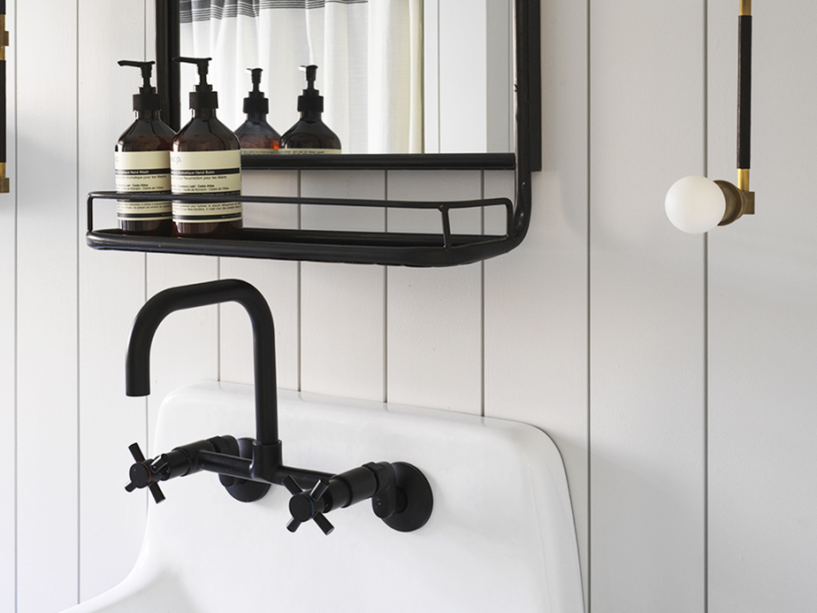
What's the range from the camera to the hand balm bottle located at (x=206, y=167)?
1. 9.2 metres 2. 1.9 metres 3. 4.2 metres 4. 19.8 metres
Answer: 2
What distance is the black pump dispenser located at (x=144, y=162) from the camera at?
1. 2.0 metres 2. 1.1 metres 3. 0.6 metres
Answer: 1
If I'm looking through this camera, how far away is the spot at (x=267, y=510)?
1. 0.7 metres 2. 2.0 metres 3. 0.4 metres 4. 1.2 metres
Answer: 2
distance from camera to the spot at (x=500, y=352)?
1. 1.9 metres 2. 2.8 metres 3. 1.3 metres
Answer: 1
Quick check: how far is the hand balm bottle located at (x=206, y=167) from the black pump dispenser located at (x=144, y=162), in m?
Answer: 0.1 metres.
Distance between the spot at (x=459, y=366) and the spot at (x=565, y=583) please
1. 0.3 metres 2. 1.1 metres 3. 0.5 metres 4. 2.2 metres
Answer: 1
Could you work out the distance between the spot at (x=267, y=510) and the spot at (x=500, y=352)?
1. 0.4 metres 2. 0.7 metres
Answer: 1
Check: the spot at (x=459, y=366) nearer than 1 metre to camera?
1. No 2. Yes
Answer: 1
